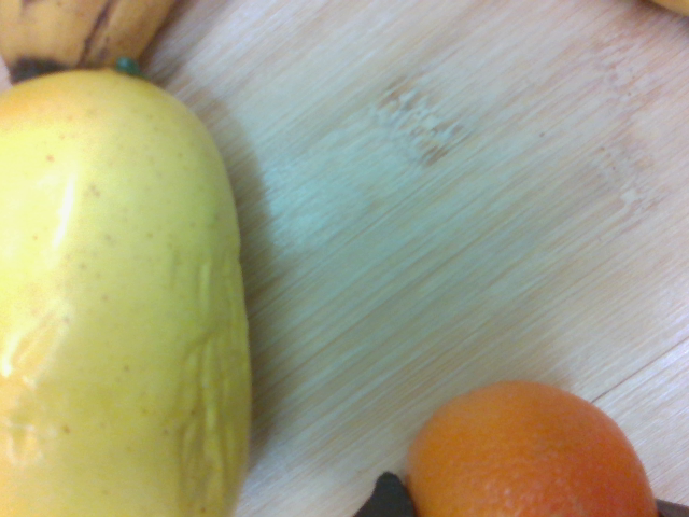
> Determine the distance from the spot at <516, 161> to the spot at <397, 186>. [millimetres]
approx. 25 mm
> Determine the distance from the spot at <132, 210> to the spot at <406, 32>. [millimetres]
approx. 66 mm
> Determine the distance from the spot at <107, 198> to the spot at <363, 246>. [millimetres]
approx. 54 mm
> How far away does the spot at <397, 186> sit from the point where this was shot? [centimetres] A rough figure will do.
approx. 14 cm
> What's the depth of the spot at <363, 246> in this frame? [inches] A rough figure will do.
approx. 5 in
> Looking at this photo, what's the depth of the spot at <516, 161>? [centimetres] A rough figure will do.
approx. 13 cm
